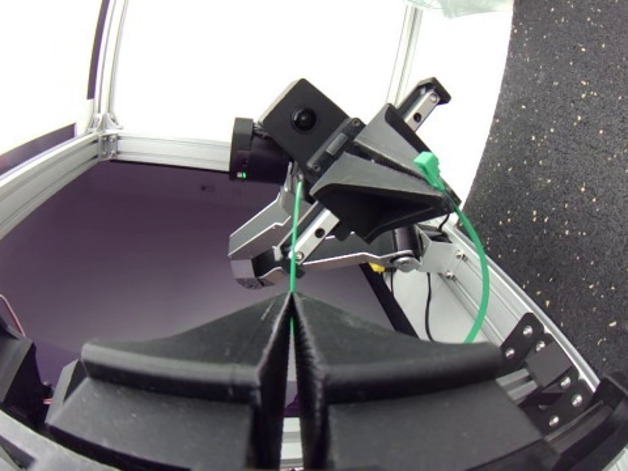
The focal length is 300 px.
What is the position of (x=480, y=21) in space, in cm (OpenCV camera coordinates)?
(33.5, -40.6, 39.7)

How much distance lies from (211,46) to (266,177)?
55.8 cm

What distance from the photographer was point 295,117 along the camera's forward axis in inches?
7.25

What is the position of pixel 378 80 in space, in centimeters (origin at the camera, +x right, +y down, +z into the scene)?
(17.8, -41.0, 70.3)

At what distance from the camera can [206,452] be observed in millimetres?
31

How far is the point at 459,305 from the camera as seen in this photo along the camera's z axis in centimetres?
46.9

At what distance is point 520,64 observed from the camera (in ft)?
1.055

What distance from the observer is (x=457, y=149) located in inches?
20.03

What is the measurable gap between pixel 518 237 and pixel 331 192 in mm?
340

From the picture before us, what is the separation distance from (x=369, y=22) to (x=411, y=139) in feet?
2.210

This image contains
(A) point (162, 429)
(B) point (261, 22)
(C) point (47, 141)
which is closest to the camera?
(A) point (162, 429)

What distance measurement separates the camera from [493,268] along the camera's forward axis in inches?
15.30

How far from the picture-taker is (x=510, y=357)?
296 millimetres

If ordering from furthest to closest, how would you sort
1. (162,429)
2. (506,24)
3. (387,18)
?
(387,18) > (506,24) > (162,429)

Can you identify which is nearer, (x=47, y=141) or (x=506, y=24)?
(x=506, y=24)

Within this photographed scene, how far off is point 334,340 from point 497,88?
0.527 meters

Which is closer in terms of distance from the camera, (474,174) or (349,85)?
(474,174)

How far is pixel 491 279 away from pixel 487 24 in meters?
0.461

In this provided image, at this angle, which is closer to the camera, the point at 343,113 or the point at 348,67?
the point at 343,113

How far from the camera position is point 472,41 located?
1.409ft

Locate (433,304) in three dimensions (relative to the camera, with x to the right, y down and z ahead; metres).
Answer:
(0.235, 0.136, 0.541)

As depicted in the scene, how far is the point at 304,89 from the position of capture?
179 millimetres

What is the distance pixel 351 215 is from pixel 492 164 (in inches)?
14.44
